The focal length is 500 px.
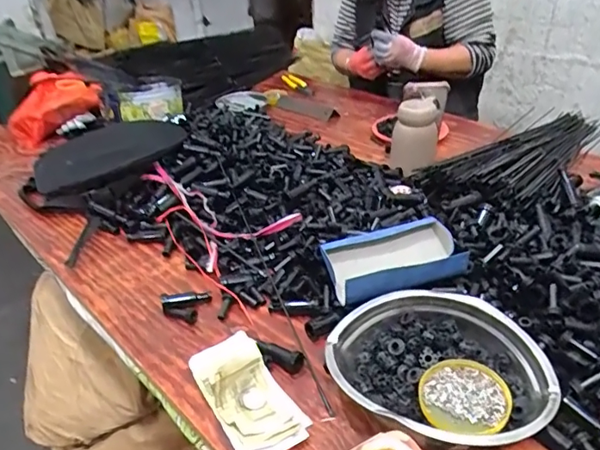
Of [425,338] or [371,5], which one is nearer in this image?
[425,338]

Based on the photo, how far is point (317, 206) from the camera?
79.6 centimetres

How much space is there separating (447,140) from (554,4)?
119.8cm

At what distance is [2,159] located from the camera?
1.161 m

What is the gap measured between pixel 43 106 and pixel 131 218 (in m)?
0.687

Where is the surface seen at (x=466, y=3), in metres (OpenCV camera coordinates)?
(0.497, -0.662, 1.530)

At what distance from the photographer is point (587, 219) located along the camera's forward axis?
761 millimetres

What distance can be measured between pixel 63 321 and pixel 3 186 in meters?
0.308

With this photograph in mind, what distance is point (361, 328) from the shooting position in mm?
578

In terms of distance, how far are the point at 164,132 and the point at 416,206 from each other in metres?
0.494

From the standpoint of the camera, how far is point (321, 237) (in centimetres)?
72.0

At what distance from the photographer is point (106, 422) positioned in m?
0.943

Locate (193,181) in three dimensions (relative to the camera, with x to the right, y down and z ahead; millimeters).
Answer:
(-189, -76, 887)

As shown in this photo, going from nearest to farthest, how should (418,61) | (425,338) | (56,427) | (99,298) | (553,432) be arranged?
(553,432), (425,338), (99,298), (56,427), (418,61)

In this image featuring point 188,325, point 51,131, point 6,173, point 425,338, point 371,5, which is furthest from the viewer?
point 371,5

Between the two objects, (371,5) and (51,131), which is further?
(371,5)

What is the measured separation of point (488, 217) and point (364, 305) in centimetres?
28.7

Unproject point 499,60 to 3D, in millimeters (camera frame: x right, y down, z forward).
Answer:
(853, -702, 2176)

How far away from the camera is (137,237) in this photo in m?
0.828

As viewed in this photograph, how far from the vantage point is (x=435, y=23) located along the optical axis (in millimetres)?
1515

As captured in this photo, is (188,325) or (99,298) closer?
(188,325)

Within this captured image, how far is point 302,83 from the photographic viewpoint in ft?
5.554

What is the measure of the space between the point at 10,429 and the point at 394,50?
1.631 metres
